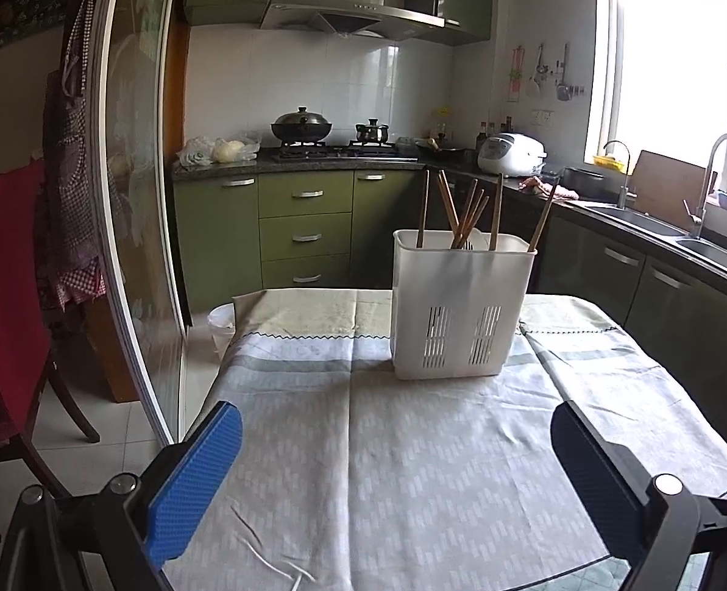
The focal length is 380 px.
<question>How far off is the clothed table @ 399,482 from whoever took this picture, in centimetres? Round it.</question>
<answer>29 centimetres</answer>
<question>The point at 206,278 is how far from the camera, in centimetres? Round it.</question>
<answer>173 centimetres</answer>
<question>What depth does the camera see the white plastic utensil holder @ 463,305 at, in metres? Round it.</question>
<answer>0.37 metres</answer>
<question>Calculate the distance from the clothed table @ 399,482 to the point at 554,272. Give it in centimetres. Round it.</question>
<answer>111 centimetres</answer>
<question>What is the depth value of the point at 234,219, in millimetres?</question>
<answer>1647 millimetres</answer>
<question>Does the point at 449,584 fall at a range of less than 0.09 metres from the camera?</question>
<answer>no</answer>
